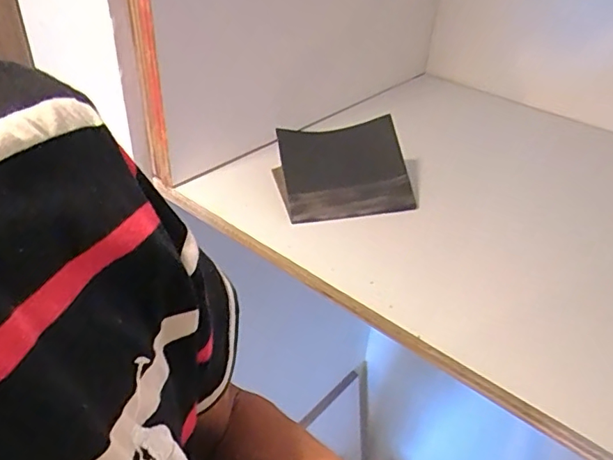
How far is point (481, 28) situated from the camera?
0.638m

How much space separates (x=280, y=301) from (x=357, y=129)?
0.450 m

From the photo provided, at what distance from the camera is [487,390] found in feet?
1.286

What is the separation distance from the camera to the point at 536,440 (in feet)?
4.139

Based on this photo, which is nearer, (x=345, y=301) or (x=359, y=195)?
(x=345, y=301)

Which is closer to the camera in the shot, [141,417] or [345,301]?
[141,417]

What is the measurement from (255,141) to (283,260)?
16.3cm

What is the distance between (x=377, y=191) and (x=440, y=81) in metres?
0.416

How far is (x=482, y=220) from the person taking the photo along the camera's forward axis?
1.257 metres

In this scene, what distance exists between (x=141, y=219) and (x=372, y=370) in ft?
4.729

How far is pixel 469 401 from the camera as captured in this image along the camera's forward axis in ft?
4.496

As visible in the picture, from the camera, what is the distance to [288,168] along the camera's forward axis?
53.9 cm

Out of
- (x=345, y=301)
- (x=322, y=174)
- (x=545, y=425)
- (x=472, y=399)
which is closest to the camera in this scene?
(x=545, y=425)

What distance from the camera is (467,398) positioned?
1374mm

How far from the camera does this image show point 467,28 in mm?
654

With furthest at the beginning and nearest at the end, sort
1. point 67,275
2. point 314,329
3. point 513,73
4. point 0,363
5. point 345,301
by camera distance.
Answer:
point 314,329
point 513,73
point 345,301
point 67,275
point 0,363

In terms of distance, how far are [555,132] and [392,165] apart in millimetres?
430

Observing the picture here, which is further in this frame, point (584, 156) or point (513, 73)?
point (584, 156)

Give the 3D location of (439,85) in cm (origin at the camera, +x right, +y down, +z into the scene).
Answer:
(23.0, -25.0, 89.7)

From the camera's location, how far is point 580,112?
763 millimetres

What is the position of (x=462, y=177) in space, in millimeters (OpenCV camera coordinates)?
(381, -129, 1272)

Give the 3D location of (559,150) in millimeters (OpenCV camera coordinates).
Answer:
(433, -136, 893)

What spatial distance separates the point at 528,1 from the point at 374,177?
217 millimetres
